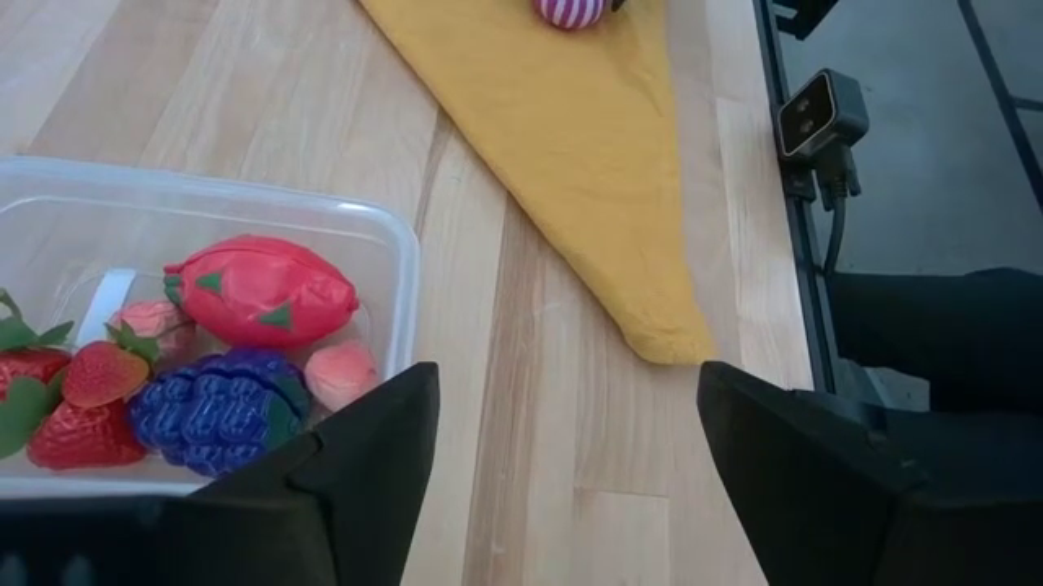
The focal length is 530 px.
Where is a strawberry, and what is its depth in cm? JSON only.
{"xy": [74, 391], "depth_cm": 18.4}
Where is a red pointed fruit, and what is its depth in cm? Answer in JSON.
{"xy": [263, 290], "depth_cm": 20.1}
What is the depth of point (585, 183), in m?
0.308
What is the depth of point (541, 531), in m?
0.229
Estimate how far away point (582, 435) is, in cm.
25.1
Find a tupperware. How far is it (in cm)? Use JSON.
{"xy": [214, 214], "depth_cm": 21.7}
